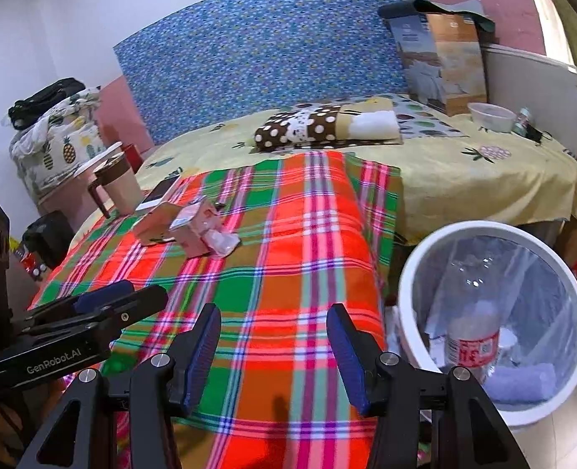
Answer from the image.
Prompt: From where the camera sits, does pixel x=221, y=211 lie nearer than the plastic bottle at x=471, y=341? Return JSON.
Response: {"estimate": false}

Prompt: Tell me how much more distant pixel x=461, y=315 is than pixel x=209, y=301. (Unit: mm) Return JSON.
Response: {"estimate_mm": 28}

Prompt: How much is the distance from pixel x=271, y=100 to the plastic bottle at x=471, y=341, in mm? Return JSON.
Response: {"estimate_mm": 986}

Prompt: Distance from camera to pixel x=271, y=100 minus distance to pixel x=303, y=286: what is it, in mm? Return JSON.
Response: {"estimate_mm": 726}

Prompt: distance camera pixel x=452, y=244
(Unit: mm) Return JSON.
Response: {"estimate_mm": 188}

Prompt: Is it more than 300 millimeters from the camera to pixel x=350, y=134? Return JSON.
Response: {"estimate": true}

